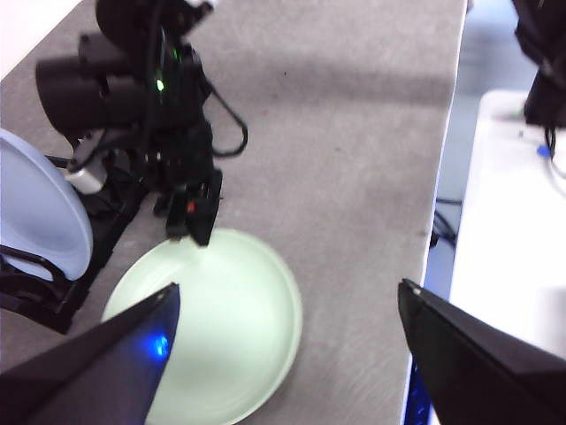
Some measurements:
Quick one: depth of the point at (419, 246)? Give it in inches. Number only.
17
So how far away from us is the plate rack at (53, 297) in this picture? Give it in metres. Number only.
0.45
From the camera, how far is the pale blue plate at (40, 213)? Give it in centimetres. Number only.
44
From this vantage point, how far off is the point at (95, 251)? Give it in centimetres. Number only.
47
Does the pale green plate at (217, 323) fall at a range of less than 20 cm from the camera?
no
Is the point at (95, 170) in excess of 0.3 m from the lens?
yes
